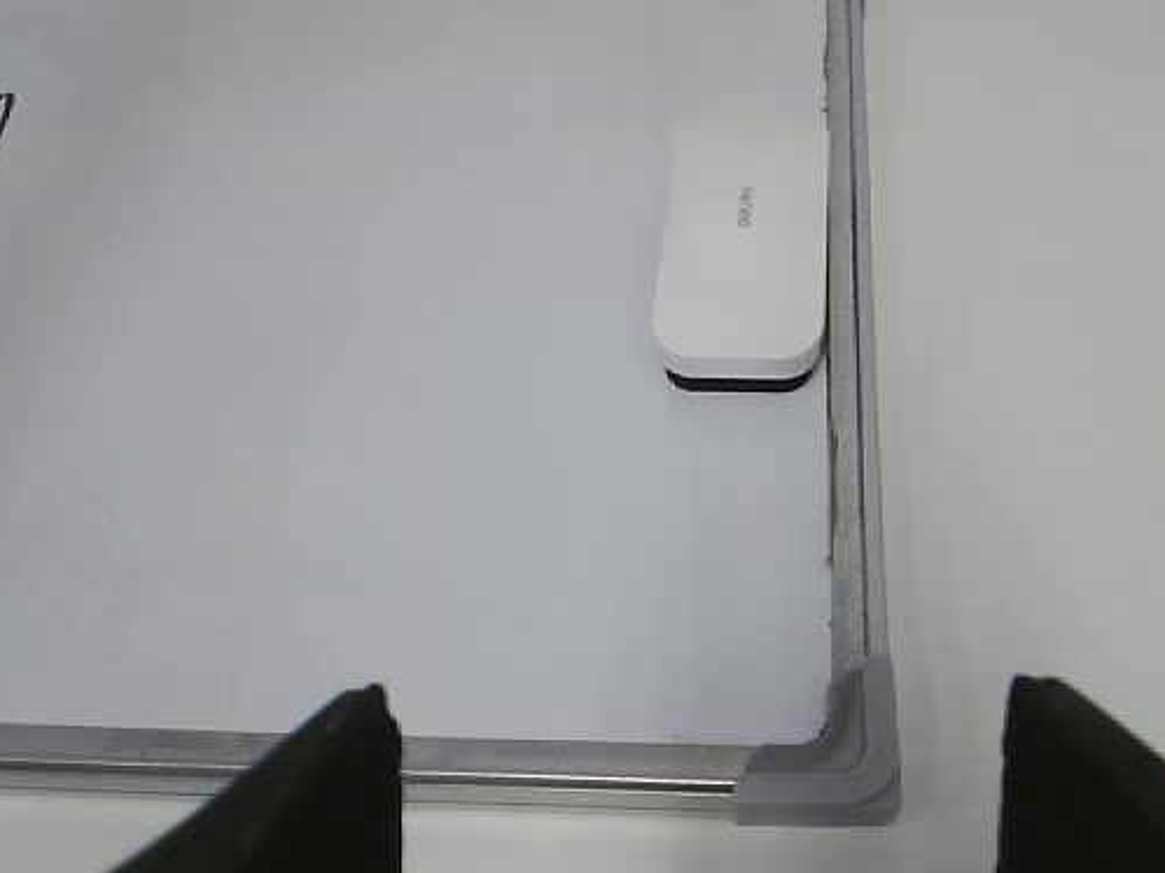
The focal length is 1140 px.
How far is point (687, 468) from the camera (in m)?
0.401
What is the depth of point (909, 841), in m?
0.328
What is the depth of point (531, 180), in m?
0.491
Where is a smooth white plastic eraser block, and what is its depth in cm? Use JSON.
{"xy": [738, 302], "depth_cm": 41.9}
